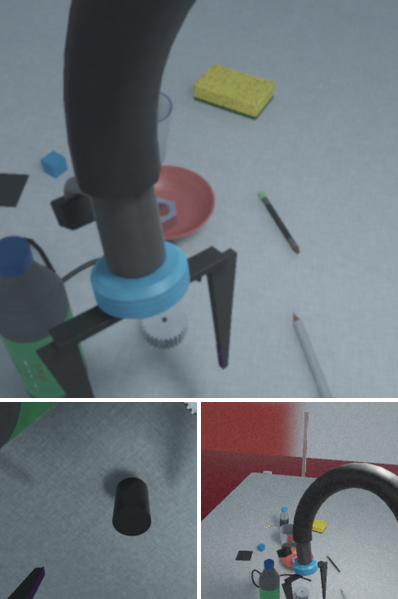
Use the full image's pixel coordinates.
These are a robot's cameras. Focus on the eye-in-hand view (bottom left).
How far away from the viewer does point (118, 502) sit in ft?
0.61

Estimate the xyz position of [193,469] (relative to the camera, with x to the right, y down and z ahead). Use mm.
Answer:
(90, -30, 198)

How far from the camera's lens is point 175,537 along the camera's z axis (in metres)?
0.25

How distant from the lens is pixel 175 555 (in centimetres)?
26.7

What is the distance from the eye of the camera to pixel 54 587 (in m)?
0.34

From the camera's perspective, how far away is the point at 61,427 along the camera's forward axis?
0.636ft

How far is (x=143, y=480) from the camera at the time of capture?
21.2 centimetres

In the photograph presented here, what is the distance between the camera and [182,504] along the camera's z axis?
22.2cm

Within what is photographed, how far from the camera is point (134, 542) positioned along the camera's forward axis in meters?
0.26

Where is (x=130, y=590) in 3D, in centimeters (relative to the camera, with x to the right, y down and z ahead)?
(4.9, 13.5, 32.2)

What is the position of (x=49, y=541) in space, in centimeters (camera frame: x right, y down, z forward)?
(-5.8, 5.0, 27.8)

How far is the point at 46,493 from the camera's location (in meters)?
0.24
